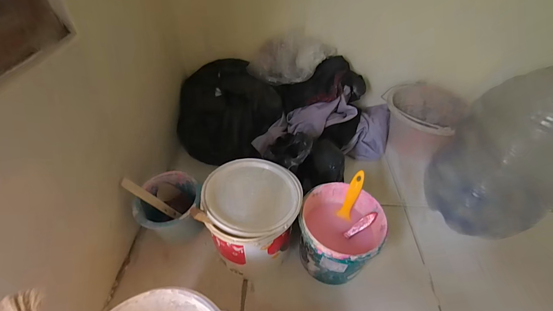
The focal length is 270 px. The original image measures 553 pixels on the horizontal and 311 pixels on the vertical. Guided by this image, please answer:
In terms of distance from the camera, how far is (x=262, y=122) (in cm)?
74.7

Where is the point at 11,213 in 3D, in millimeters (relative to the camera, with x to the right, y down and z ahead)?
(-335, 74, 336)

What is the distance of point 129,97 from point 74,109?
0.146m

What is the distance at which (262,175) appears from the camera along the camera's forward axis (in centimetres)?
51.1

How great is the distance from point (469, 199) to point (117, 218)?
75.1cm

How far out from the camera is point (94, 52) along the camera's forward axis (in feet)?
1.506

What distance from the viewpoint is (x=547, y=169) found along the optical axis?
53.6 centimetres

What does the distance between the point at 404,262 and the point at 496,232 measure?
0.910ft

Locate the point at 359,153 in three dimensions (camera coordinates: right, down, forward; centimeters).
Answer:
(25.3, -0.5, 80.6)

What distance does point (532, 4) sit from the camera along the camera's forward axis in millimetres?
699

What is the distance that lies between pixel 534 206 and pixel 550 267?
173mm

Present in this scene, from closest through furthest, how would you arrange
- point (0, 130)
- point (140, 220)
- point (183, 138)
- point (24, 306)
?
point (24, 306)
point (0, 130)
point (140, 220)
point (183, 138)

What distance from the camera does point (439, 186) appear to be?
645mm

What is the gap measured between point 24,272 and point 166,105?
1.494ft

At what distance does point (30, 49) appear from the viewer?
361 mm

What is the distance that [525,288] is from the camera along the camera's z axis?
0.635 metres

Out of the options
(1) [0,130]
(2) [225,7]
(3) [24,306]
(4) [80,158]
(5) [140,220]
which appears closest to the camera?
(3) [24,306]

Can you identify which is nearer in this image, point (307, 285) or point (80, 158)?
point (80, 158)

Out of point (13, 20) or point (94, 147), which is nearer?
point (13, 20)

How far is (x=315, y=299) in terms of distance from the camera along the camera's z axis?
53.4 cm

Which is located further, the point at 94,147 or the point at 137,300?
the point at 94,147

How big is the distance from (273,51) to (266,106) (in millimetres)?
154

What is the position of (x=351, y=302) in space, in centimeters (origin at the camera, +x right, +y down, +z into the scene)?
(15.1, 29.8, 53.7)
